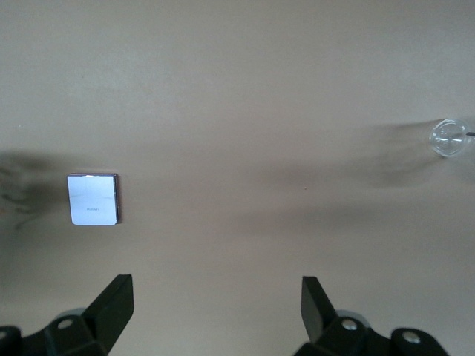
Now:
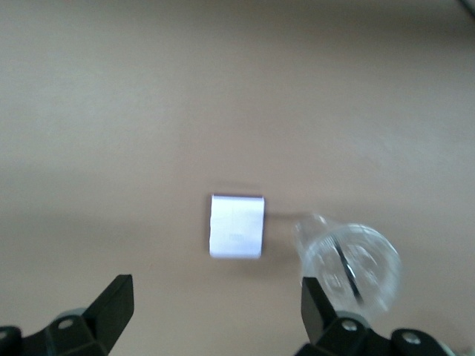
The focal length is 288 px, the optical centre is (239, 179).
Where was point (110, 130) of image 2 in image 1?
[259, 68]
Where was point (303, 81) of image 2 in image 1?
out of view
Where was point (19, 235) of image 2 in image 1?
[190, 177]
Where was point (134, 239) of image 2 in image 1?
[290, 165]
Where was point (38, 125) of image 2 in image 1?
[194, 75]
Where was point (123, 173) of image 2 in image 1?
[274, 106]
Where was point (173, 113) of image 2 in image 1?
[314, 42]
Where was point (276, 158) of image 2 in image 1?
[412, 69]
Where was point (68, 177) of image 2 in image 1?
[226, 118]
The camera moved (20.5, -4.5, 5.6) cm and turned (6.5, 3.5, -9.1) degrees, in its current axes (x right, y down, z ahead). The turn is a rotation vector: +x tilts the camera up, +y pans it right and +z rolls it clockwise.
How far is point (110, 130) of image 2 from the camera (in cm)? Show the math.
In image 1: (259, 68)
Lens distortion: small
With the camera's turn undone = (259, 68) rotated by (-6.5, -3.5, 9.1) degrees = (255, 107)
Parallax in x = 255 - 110 = 145 px
Pixels from centre = 255 - 239 = 16 px
Depth = (focal length * move right - pixels from centre * move ahead) / parallax = (288 * 20.5 - 16 * 5.6) / 145 = (5904 - 89.6) / 145 = 5814.4 / 145 = 40.1 cm
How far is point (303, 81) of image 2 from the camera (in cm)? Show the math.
In image 1: out of view, so can't triangulate
Depth ≈ 40.3 cm
